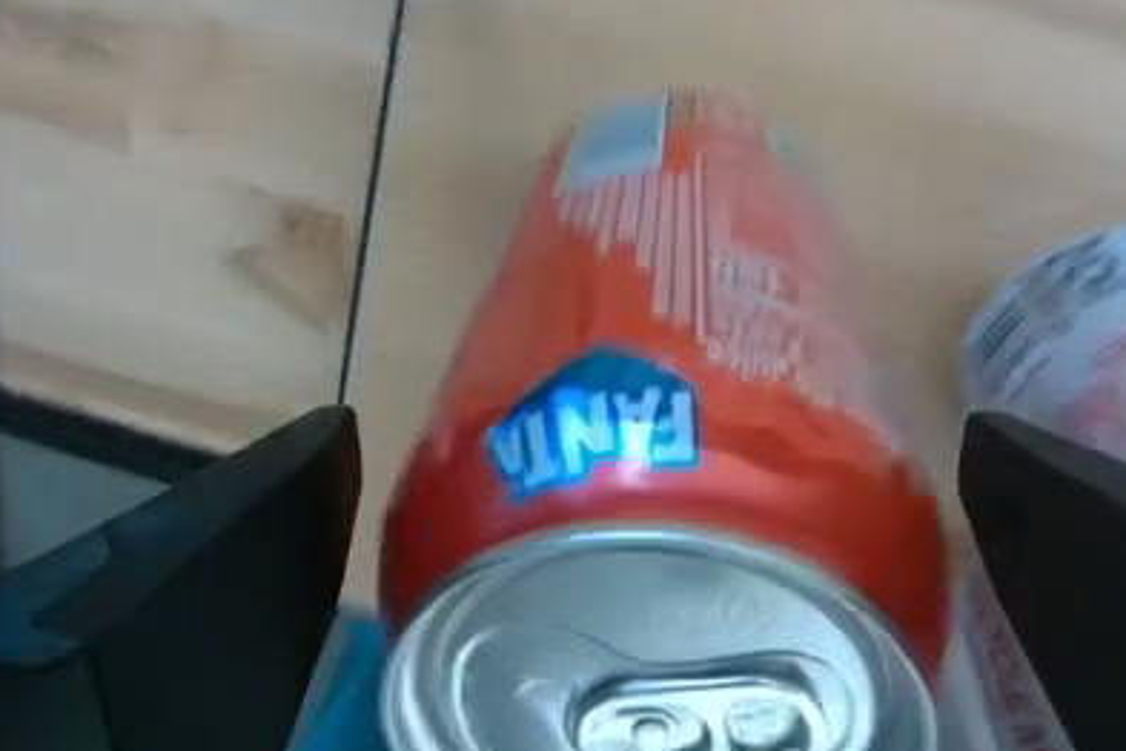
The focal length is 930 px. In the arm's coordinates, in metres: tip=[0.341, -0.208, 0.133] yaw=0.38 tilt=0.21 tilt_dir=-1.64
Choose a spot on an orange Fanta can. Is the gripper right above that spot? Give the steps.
Orange Fanta can: pixel (654, 451)
Going straight down, the gripper lands at: (664, 449)
Offset right in the picture ≈ -0.001 m
Offset up in the picture ≈ 0.018 m
Picture right, in the arm's axes = (cos(yaw), sin(yaw)) = (cos(0.38), sin(0.38)) = (0.929, 0.371)
Picture up, in the arm's axes = (-sin(yaw), cos(yaw)) = (-0.371, 0.929)
Move = offset right × picture right + offset up × picture up = -0.001 × (0.929, 0.371) + 0.018 × (-0.371, 0.929) = (-0.008, 0.016) m
Goal = tip + move = (0.341, -0.208) + (-0.008, 0.016) = (0.333, -0.192) m
Distance to move = √((-0.008)² + 0.016²) = 0.018 m
Lined up (within 0.02 m)? 0.018 < 0.02, so yes
